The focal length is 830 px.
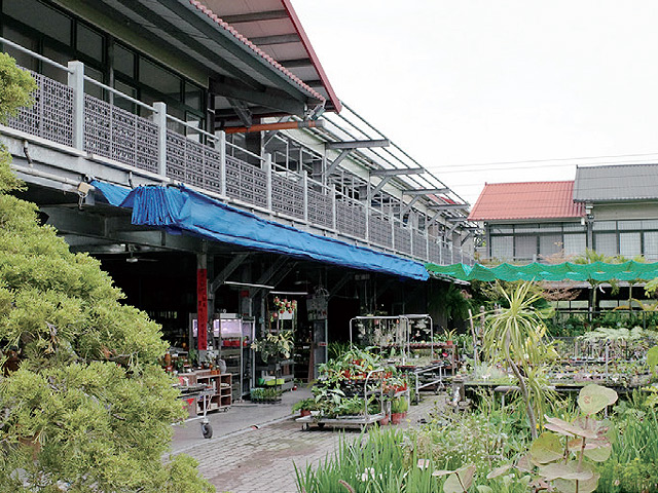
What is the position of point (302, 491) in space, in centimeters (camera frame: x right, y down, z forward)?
(-18, 165, 555)

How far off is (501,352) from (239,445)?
6956 mm

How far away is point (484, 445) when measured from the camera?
629 centimetres

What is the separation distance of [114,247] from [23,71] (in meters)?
10.5

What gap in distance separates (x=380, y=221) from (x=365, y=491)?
18306 millimetres

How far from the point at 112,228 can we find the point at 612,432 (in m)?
9.10

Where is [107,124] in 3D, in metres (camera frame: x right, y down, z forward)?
(-2.87, -1.58, 10.70)

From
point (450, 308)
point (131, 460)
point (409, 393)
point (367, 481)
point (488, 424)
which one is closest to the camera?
point (131, 460)

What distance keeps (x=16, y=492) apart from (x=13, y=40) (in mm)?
9674

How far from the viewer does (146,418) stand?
140 inches

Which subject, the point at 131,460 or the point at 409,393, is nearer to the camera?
the point at 131,460

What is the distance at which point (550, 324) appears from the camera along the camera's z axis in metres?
27.9

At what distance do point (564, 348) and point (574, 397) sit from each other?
9.02 m

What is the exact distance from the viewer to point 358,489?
17.2 feet

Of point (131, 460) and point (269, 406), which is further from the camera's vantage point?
point (269, 406)

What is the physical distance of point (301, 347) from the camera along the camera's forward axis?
21.9 m

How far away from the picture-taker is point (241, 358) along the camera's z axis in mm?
16592

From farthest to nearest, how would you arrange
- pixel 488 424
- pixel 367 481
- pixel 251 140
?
1. pixel 251 140
2. pixel 488 424
3. pixel 367 481

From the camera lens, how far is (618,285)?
97.4 ft

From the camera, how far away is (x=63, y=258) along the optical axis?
3758mm

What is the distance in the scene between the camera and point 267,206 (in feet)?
49.9

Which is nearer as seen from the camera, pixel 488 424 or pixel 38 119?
pixel 488 424

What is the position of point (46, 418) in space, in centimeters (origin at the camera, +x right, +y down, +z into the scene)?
(-108, 66, 315)
